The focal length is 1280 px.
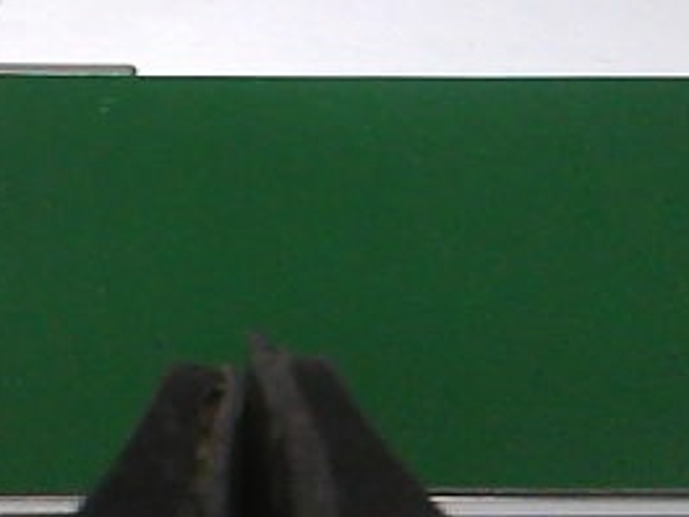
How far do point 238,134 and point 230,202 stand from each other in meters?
0.03

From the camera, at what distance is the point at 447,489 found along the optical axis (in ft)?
1.02

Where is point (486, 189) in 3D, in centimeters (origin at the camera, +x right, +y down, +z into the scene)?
(4.1, -2.0, 37.8)

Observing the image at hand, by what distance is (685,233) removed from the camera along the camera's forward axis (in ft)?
1.22

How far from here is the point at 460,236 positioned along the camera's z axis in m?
0.36

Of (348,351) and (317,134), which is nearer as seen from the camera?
(348,351)

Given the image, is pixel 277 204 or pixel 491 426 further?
pixel 277 204

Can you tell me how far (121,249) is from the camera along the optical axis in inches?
13.76

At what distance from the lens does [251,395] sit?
11.9cm

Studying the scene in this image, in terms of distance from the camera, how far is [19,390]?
31.5cm

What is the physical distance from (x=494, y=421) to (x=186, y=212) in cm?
10.4

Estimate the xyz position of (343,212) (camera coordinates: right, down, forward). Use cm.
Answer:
(0.0, -1.3, 36.7)

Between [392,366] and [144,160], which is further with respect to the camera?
[144,160]

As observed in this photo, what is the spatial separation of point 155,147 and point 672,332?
154 millimetres

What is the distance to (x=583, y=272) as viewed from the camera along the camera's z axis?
35.8 cm

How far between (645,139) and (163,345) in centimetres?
16.5

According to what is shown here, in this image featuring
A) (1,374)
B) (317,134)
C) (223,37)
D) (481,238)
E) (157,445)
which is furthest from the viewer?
(223,37)

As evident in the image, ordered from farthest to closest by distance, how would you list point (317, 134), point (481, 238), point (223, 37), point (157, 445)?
point (223, 37) → point (317, 134) → point (481, 238) → point (157, 445)

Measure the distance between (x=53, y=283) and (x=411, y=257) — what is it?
0.322 feet

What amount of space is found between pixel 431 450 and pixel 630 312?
0.07 metres

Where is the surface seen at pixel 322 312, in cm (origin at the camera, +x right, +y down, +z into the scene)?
(-0.6, 1.4, 34.1)

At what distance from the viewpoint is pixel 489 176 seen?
0.38 metres

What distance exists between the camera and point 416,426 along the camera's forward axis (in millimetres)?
320
